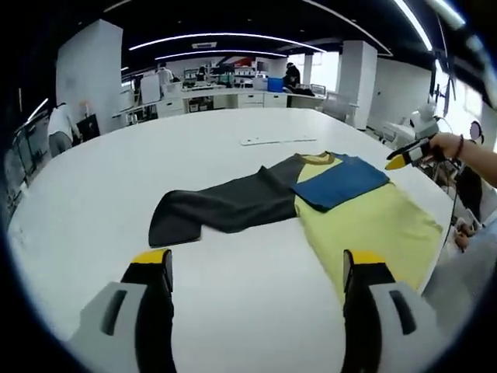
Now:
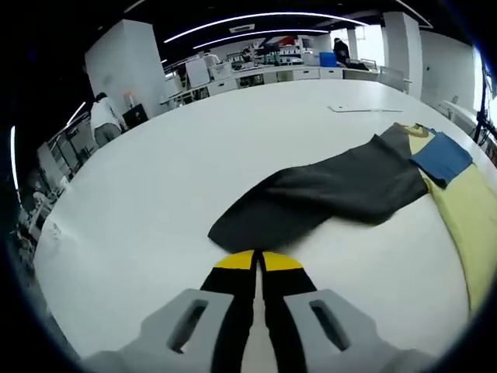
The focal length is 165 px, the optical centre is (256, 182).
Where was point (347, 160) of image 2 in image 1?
[226, 190]
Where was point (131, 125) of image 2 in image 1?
[84, 136]
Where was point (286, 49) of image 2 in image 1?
[242, 70]
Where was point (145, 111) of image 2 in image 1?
[98, 123]
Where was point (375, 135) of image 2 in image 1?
[262, 167]
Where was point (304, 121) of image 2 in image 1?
[210, 155]
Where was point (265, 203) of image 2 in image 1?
[157, 219]
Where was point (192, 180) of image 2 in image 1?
[121, 201]
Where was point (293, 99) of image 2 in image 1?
[215, 131]
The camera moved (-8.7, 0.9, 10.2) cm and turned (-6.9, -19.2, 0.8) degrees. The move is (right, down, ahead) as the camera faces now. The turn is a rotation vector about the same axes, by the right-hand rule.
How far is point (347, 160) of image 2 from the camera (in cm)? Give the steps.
In image 1: (226, 190)
Lens distortion: too large to triangulate
Depth: about 21.6 cm
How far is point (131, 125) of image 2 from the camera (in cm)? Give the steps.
In image 1: (84, 136)
Lens distortion: too large to triangulate
Depth: about 170.0 cm
